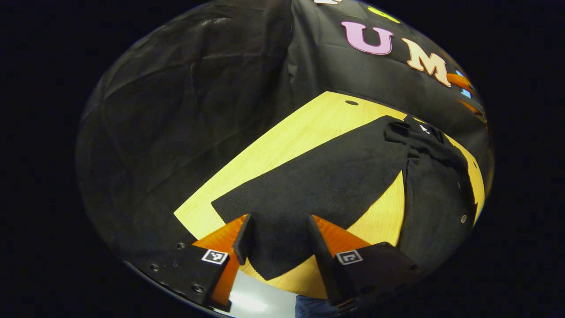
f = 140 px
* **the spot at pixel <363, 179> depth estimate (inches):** 7
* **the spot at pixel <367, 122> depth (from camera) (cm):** 34
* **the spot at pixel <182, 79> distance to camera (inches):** 10
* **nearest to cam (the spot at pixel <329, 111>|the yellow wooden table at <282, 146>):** yellow wooden table at <282, 146>
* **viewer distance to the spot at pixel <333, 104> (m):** 0.45
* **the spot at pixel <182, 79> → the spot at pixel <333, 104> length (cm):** 50
